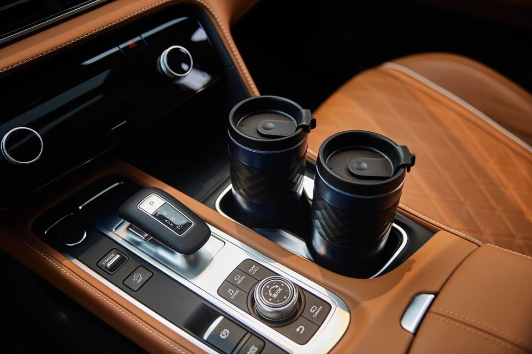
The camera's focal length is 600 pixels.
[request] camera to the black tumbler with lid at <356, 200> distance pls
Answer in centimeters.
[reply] approx. 51.5 cm
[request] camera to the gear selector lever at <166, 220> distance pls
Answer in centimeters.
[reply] approx. 59.0 cm
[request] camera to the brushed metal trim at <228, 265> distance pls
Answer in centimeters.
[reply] approx. 59.0 cm
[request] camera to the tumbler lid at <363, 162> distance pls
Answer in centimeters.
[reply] approx. 53.1 cm
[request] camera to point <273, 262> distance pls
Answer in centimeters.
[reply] approx. 59.2 cm
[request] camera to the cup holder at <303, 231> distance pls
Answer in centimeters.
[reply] approx. 65.8 cm
